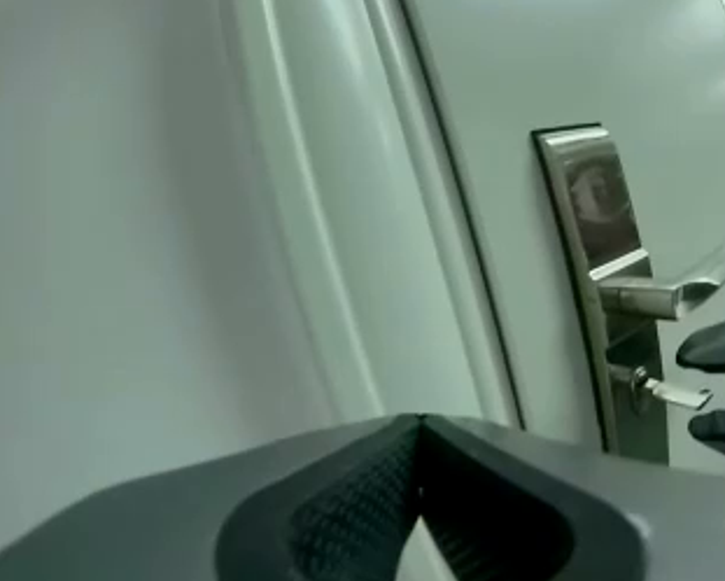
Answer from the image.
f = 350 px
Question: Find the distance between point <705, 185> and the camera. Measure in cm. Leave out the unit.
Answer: 23.4

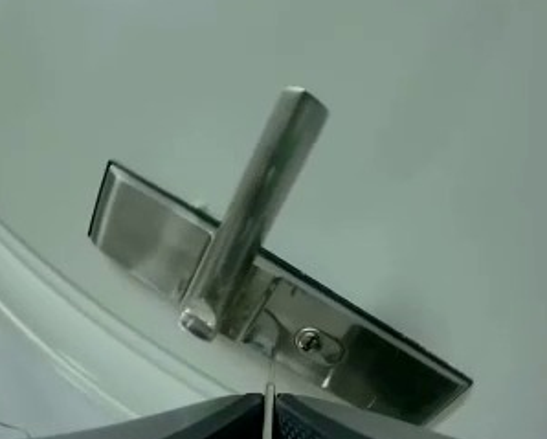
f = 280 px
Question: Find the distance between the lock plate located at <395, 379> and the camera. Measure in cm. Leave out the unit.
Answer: 16.7

